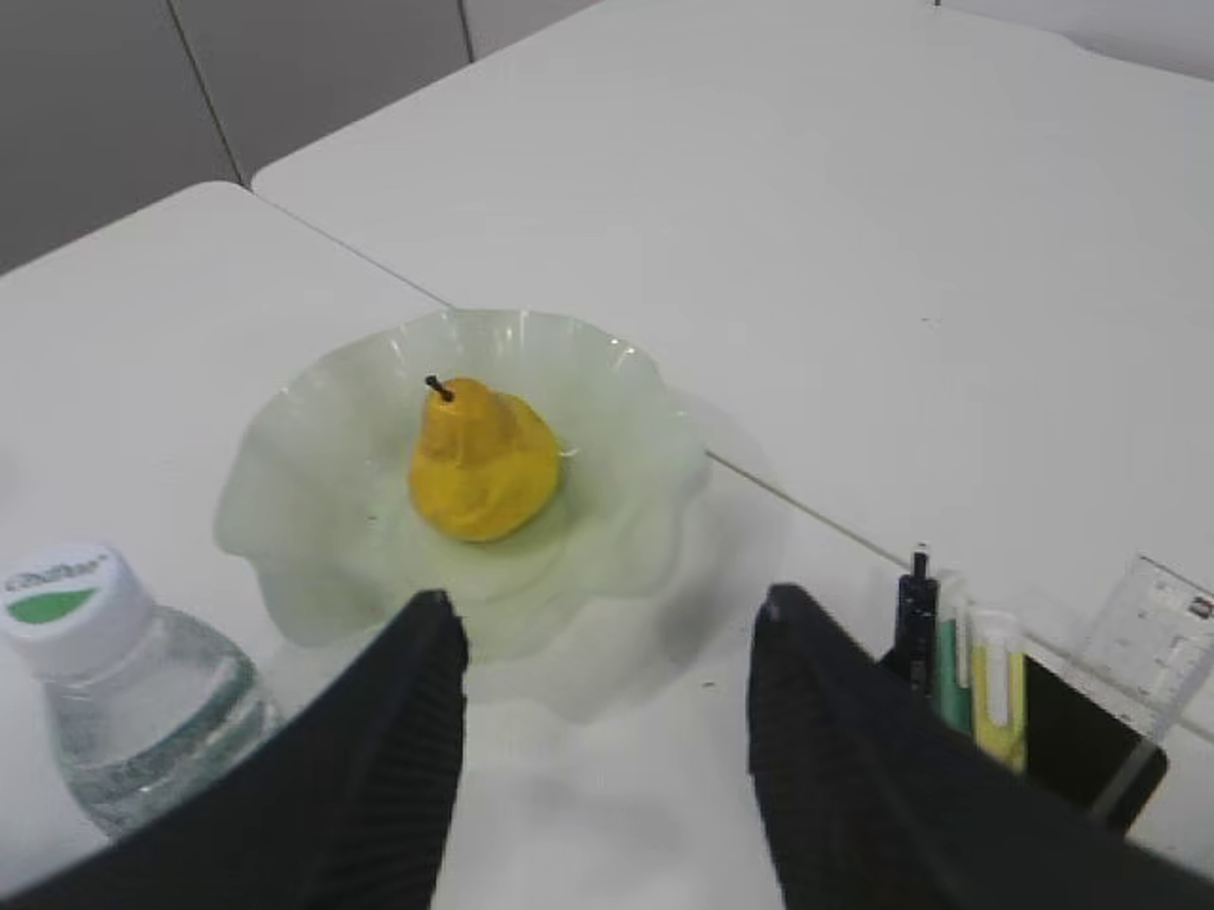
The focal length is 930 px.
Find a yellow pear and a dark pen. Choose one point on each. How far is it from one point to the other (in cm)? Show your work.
Yellow pear: pixel (484, 461), depth: about 42.2 cm
Dark pen: pixel (915, 615), depth: about 28.0 cm
Gap across the image: about 15.4 cm
Depth gap = 42.2 - 28.0 = 14.2 cm
Straight-line distance = sqrt(gap across the image^2 + depth gap^2) = sqrt(15.4^2 + 14.2^2) = 20.9 cm
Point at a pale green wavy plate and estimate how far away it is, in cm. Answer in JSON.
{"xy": [268, 514], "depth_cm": 43.4}
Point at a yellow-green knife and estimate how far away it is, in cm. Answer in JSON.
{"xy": [996, 689], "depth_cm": 28.5}
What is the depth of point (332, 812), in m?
0.071
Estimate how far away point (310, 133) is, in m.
1.342
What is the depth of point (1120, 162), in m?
0.687
